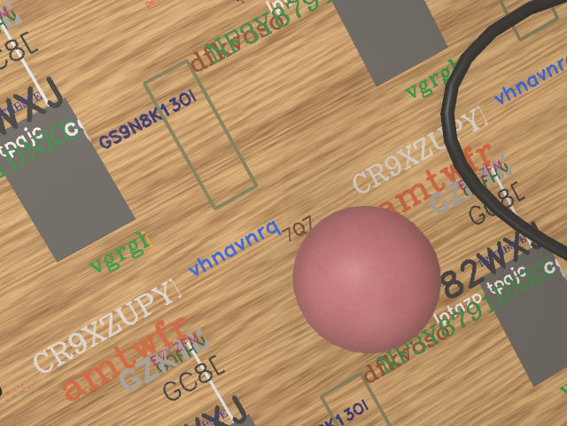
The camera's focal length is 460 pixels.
How far does the ball @ (x=367, y=280) lie from the point of view of this shot? -> roughly 15.3 centimeters
From this vantage point, how far off is the spot at (x=447, y=180)? -> roughly 21.2 centimeters
distance from the ball @ (x=367, y=280) to the spot at (x=35, y=120)? -> roughly 15.2 centimeters
Please compute the straight-line distance between the spot at (x=304, y=264) and the spot at (x=161, y=153). -> roughly 8.2 centimeters
